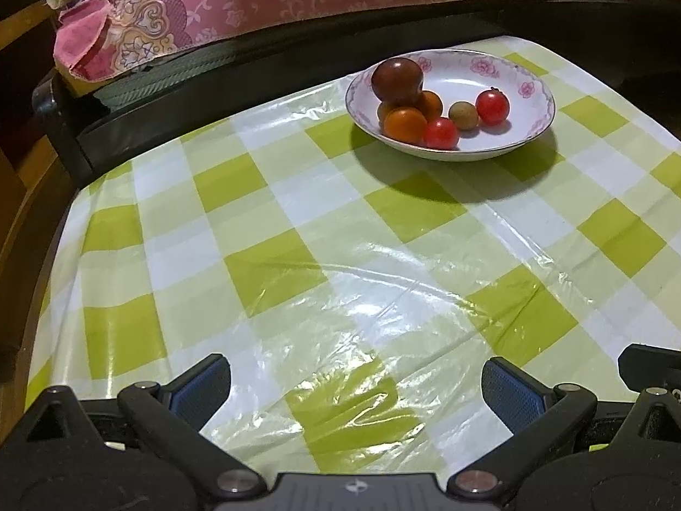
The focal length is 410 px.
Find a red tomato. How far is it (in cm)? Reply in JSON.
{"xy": [441, 134], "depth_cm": 29.0}
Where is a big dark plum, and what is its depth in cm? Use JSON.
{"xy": [397, 79], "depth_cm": 29.0}
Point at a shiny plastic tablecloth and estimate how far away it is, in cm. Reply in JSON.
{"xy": [297, 236], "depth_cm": 27.8}
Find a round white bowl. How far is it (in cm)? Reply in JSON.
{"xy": [527, 116], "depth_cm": 31.4}
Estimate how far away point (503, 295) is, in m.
0.230
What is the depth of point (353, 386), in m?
0.205
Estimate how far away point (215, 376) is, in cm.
12.5
